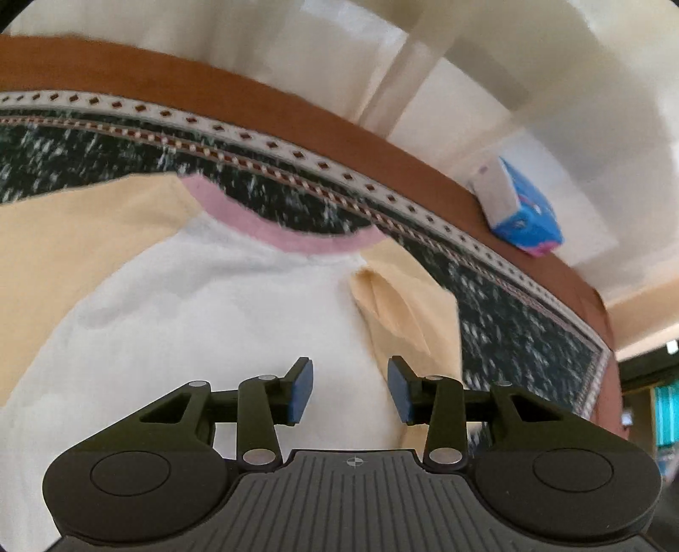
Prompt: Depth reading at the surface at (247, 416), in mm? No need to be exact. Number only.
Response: 75

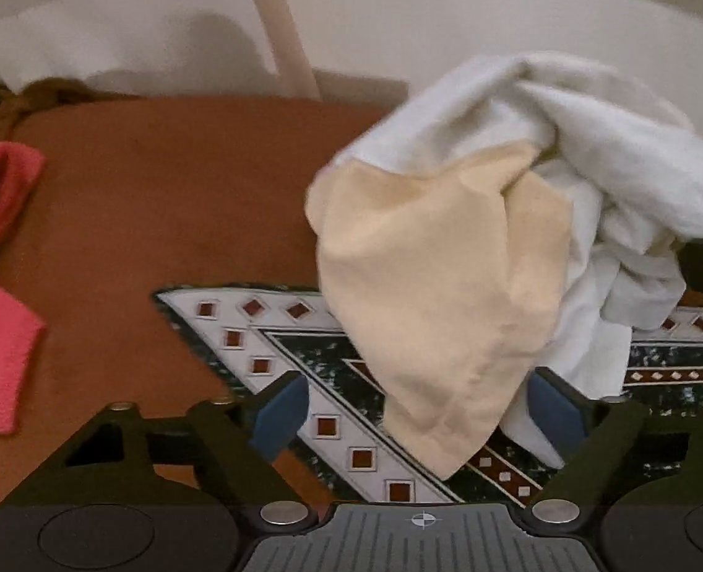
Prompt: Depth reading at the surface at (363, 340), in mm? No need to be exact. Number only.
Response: 177

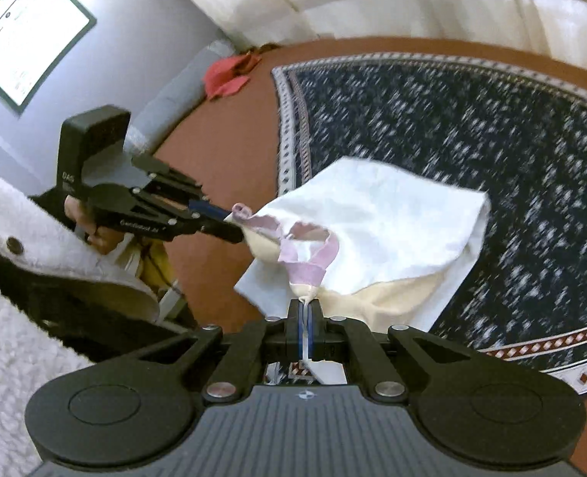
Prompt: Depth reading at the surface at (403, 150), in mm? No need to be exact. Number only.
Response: 316

